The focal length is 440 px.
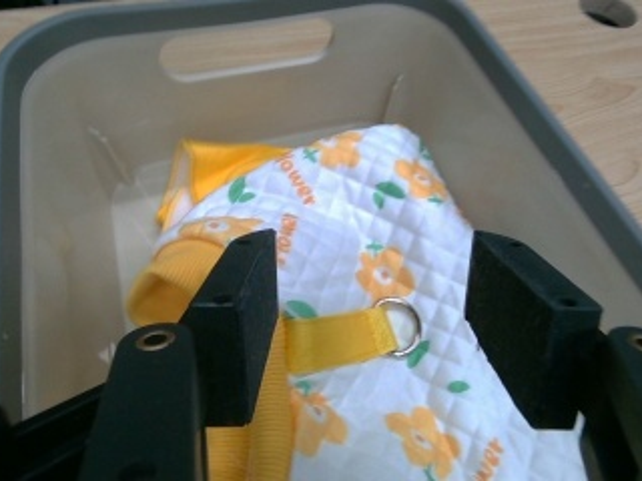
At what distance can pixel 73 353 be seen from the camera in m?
0.146

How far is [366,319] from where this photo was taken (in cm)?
17.9

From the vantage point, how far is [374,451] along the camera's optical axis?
14.6 centimetres

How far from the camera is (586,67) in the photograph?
0.321m

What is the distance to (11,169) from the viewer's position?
14.0 centimetres

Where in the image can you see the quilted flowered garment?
(378, 219)

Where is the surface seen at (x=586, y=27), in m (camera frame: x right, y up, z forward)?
(0.217, 0.174, 0.347)

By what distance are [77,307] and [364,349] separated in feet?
0.356

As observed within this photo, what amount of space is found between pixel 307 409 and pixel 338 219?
83 millimetres

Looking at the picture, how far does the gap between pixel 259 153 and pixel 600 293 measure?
0.164 m

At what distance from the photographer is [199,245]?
16.4cm

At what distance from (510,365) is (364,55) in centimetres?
18.7

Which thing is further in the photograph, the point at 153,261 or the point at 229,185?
the point at 229,185

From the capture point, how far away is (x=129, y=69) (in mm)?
192

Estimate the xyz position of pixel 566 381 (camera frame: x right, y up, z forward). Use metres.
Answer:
(0.042, -0.024, 0.072)

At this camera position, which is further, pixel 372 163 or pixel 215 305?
pixel 372 163

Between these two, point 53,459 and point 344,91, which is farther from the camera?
point 344,91

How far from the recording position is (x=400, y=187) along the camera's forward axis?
0.196m
